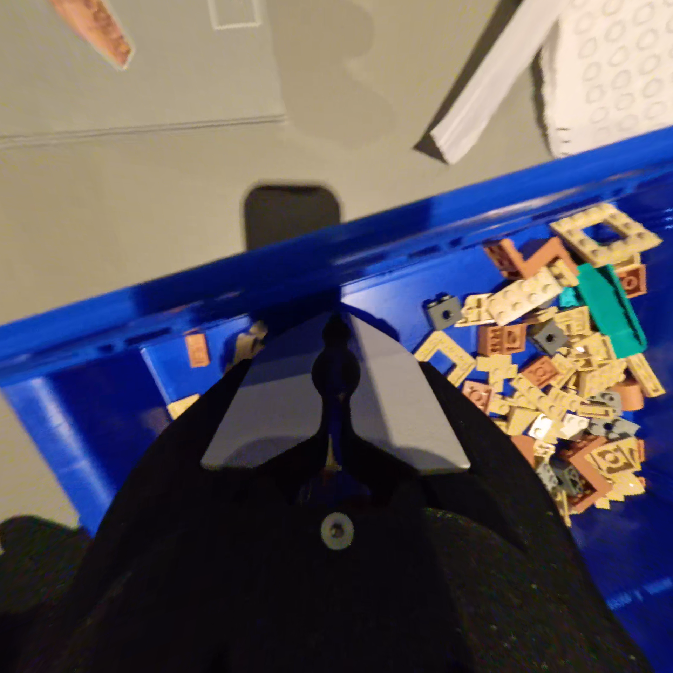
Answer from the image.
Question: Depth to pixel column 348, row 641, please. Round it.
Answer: 4 cm

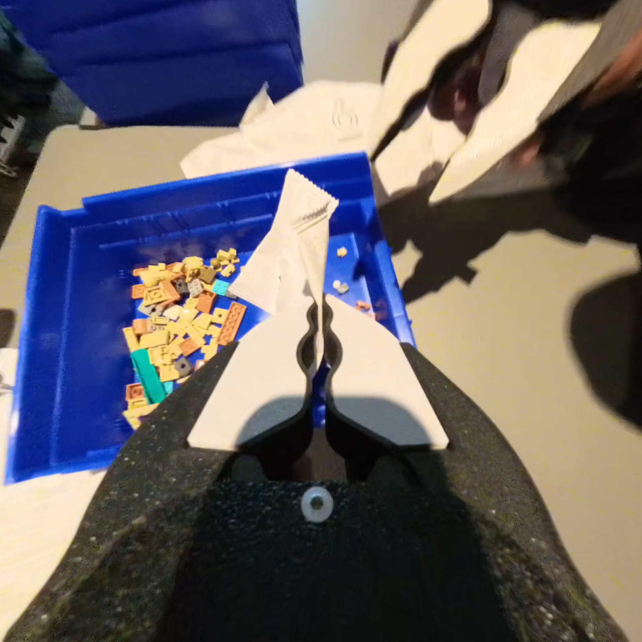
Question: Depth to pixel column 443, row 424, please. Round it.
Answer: 7 cm

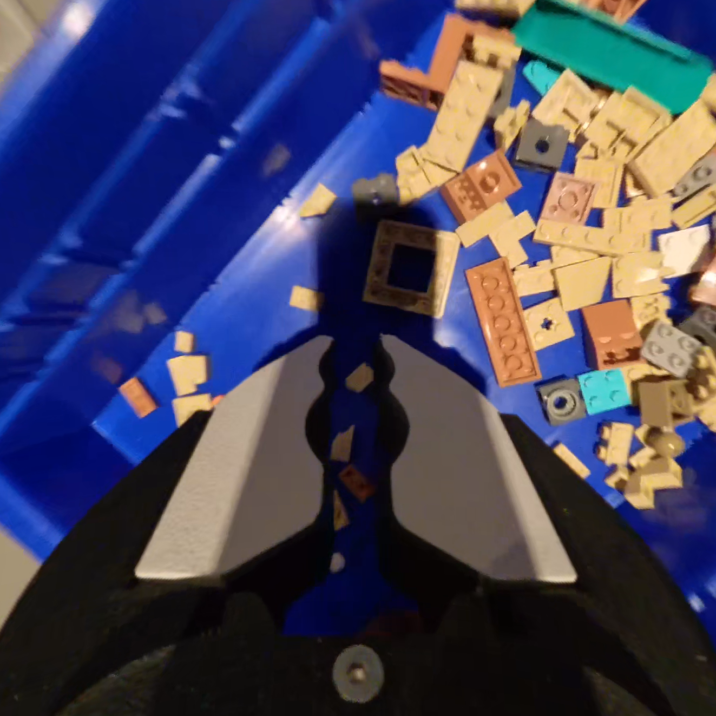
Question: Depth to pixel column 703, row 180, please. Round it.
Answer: 15 cm

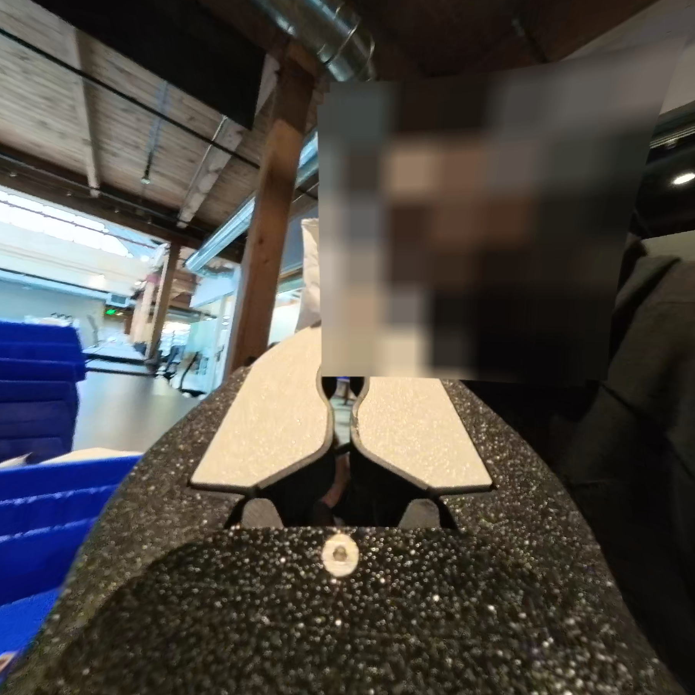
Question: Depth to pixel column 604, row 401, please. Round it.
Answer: 26 cm

